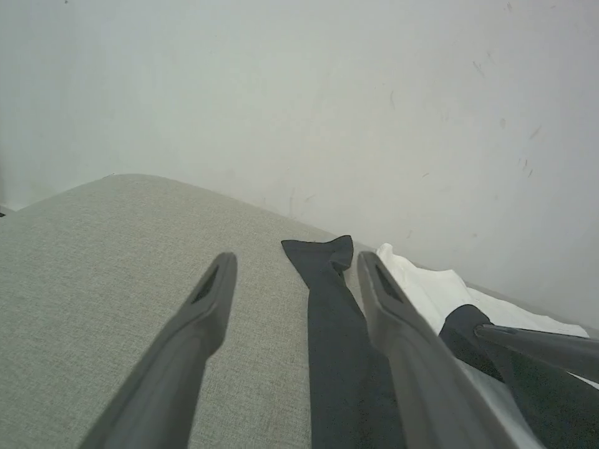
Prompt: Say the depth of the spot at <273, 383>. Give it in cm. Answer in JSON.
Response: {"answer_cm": 22.8}

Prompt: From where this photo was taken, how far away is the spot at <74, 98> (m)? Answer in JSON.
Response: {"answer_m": 0.689}

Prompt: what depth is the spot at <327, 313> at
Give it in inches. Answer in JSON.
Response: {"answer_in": 11.3}

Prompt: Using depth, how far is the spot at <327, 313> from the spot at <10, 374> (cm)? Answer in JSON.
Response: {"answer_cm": 23.6}

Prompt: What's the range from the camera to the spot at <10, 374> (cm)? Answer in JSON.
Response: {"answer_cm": 19.0}

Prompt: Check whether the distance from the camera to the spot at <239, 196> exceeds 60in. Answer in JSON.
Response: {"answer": false}

